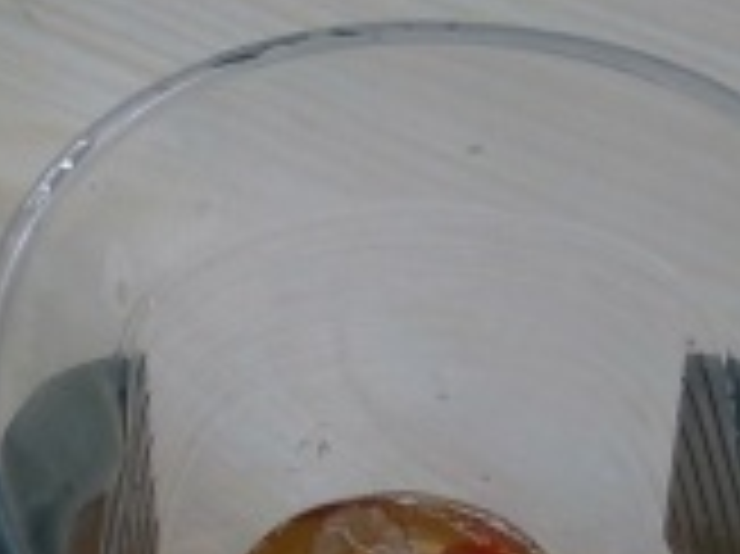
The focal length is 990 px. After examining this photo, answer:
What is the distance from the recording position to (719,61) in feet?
0.83

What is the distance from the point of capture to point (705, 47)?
10.10 inches

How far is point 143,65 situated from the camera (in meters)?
0.25

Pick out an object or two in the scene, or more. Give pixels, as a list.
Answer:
- clear cup (469,429)

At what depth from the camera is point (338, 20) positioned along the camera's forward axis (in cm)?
26.0

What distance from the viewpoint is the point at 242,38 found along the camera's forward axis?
0.836 ft
